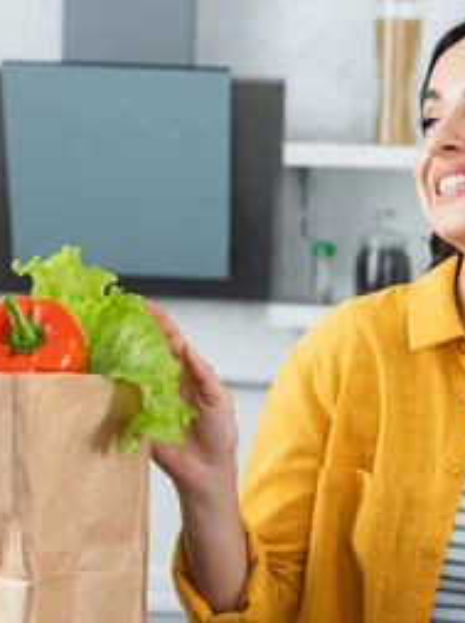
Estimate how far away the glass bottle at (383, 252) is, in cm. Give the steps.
Edges: (381, 209), (380, 290)
Actual size ≈ 13.5 cm
Size in the image = √((381 − 380)² + (290 − 209)²) = 81 px
Focal length ≈ 1790 px
Distance = focal length × actual size / size in the image = 1790 × 13.5 / 81 = 298.3 cm
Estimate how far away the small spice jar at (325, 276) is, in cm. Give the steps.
Edges: (323, 240), (323, 305)
Actual size ≈ 11.1 cm
Size in the image = 305 − 240 = 65 px
Distance = focal length × actual size / size in the image = 1790 × 11.1 / 65 = 305.7 cm
